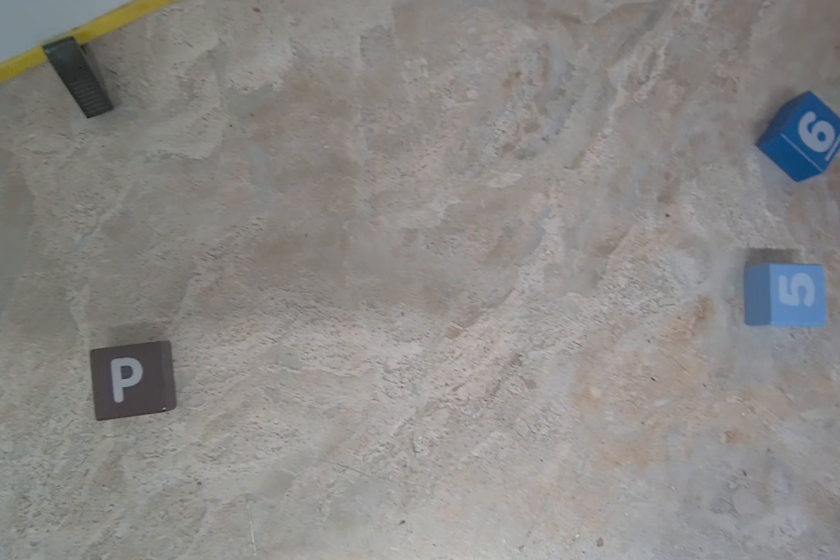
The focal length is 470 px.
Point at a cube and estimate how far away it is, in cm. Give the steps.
Location: (805, 137)
Edge pixels: (778, 113), (830, 161)
Size in pixels = √((830 - 778)² + (161 - 113)²) = 71 px
Physical size ≈ 3.4 cm
Distance = focal length · physical size / size in pixels = 470 · 3.4 / 71 = 22.5 cm
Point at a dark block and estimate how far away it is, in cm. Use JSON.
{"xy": [132, 369], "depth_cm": 20.1}
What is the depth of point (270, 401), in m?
0.22
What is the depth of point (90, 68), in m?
0.20
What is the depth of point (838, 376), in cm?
25.0
